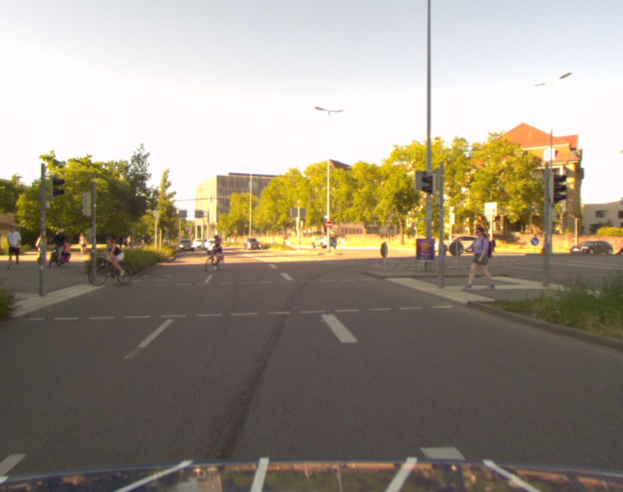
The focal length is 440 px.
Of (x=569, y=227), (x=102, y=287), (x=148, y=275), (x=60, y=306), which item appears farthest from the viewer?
(x=569, y=227)

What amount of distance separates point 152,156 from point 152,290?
10259 millimetres

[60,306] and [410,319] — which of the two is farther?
[60,306]

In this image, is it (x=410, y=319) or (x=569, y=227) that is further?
(x=569, y=227)

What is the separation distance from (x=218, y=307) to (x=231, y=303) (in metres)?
0.67

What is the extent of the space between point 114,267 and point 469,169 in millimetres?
75864

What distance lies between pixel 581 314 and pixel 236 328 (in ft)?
18.4

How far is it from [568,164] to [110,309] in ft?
286

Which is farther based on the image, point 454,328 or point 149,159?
point 149,159

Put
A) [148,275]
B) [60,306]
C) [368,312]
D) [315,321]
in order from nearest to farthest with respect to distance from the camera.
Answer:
[315,321] < [368,312] < [60,306] < [148,275]

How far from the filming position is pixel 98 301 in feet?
36.4

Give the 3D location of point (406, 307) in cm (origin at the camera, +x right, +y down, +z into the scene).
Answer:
(206, 139, 1025)

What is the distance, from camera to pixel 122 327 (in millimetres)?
7985

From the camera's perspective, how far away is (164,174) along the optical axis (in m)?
32.4

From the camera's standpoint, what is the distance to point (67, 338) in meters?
7.05

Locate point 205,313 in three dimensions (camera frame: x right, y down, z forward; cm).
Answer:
(-241, 149, 944)

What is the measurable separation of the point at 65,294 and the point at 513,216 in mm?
69196

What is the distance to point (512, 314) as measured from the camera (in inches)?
334

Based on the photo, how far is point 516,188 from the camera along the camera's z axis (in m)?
68.7

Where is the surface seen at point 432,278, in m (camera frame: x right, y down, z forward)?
(4.06, 1.11, 15.80)

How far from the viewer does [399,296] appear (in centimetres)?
1196

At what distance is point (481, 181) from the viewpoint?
6890cm

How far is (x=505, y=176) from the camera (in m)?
70.7
